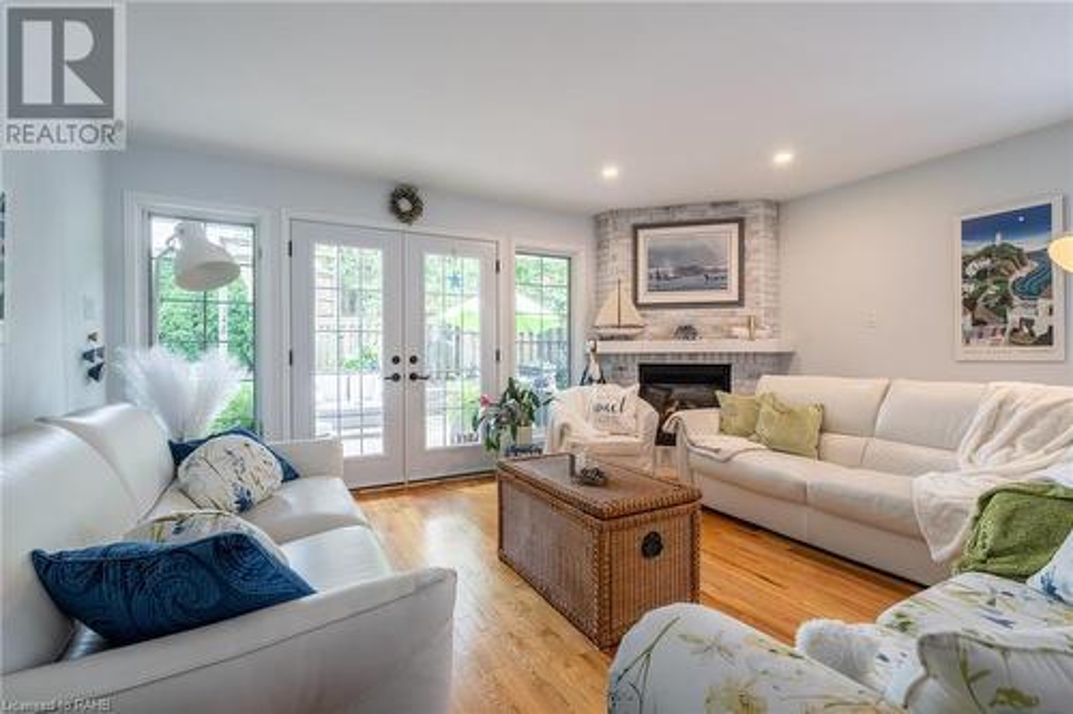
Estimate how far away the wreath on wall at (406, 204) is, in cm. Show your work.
Edges: (406, 183), (407, 224)
Physical span ≈ 32.6 cm
Span in pixels = √((407 - 406)² + (224 - 183)²) = 41 px
Focal length ≈ 500 px
Distance from the camera = focal length · physical span / span in pixels = 500 · 32.6 / 41 = 397.6 cm
